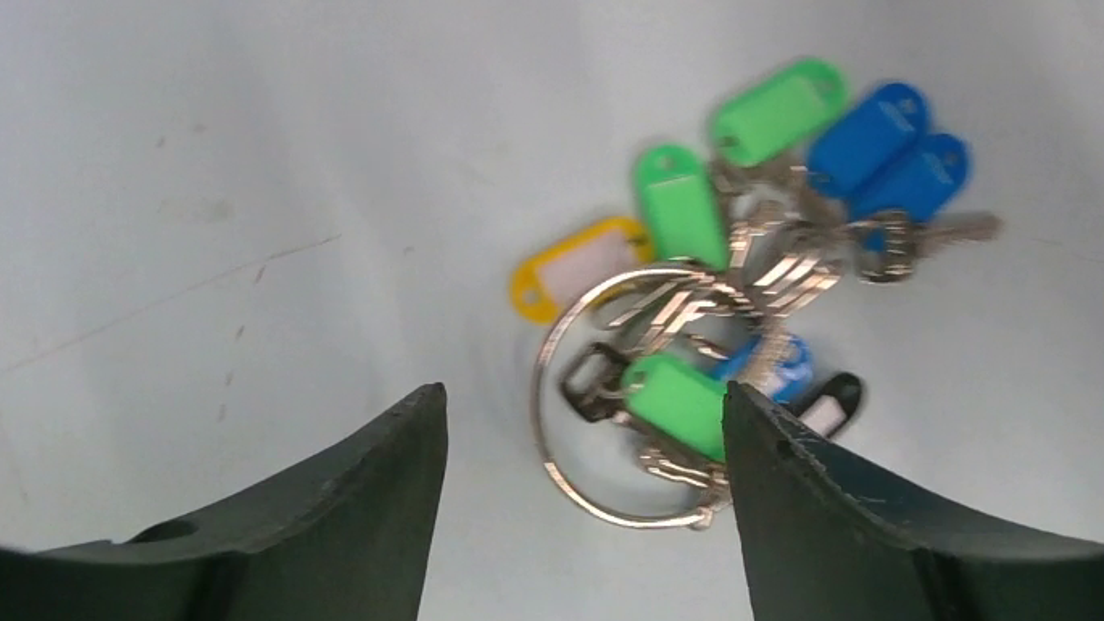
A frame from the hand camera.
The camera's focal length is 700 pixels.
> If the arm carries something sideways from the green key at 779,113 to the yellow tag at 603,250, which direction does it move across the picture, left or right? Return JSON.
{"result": "left"}
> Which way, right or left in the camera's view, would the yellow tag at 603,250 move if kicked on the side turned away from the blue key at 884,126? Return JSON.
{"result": "right"}
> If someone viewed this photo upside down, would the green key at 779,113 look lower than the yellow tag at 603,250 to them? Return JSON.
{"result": "yes"}
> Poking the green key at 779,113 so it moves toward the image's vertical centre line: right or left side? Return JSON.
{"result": "right"}
